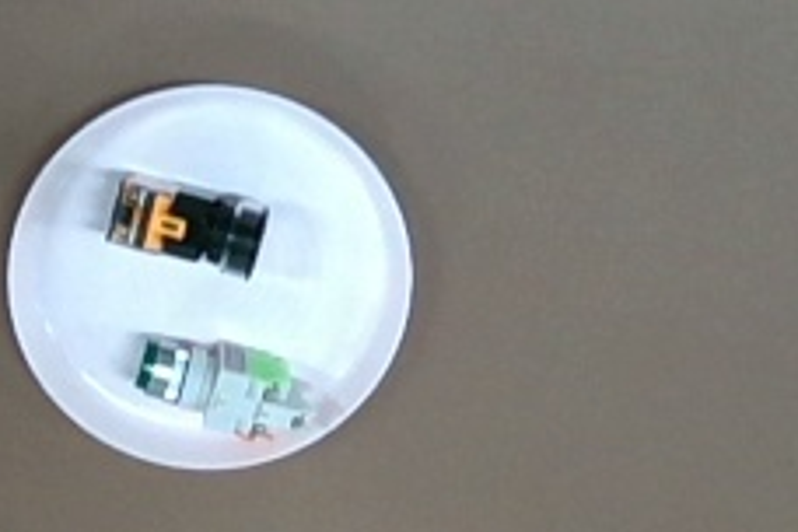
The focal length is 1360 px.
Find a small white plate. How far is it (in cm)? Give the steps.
Pixel: (355, 267)
Endpoints: (5, 278), (414, 278)
Size in pixels = 414 - 5 = 409 px
Physical size ≈ 18.7 cm
Distance from the camera = focal length × physical size / size in pixels = 1360 × 18.7 / 409 = 62.2 cm
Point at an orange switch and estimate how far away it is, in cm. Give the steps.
Pixel: (194, 222)
Endpoints: (113, 203), (259, 242)
Size in pixels = √((259 - 113)² + (242 - 203)²) = 151 px
Physical size ≈ 6.8 cm
Distance from the camera = focal length × physical size / size in pixels = 1360 × 6.8 / 151 = 61.2 cm
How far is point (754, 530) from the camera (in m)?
0.674
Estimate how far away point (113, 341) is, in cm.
63.3
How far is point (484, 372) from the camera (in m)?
0.650
